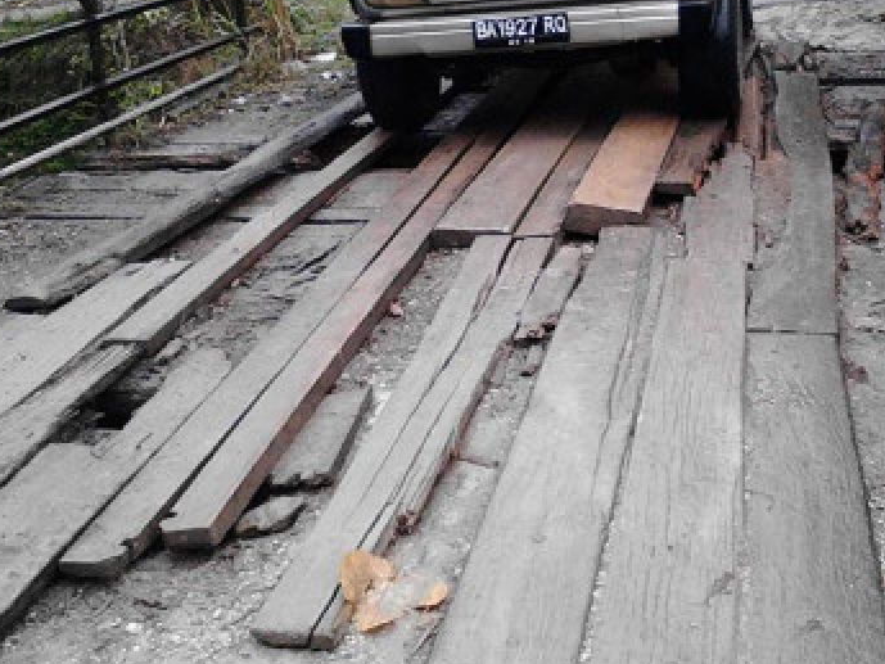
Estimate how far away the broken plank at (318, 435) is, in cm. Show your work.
Edge pixels: (364, 384), (292, 491)
Physical size ≈ 37.3 cm
Size in the image = √((364 - 292)² + (491 - 384)²) = 129 px
Focal length ≈ 1280 px
Depth = focal length × physical size / size in the image = 1280 × 37.3 / 129 = 370.1 cm
